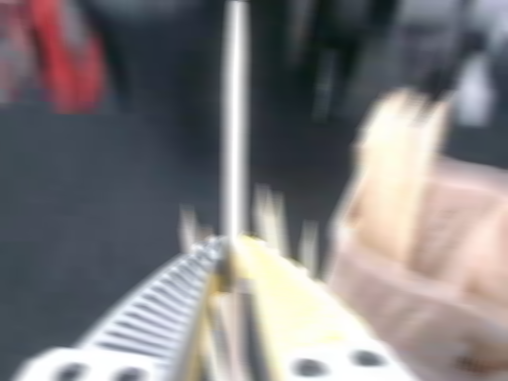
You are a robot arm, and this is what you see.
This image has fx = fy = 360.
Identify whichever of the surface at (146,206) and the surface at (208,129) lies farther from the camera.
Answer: The surface at (208,129).
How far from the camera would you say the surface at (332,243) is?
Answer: 0.384 meters.
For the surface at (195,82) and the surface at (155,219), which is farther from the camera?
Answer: The surface at (195,82).
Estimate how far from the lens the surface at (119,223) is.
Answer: 0.413 meters.
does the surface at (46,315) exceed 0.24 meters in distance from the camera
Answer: Yes.
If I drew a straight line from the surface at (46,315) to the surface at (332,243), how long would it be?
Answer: 0.296 meters.
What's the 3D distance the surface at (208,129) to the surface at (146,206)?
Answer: 0.145 meters.
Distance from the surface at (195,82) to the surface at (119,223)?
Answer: 0.262 meters.
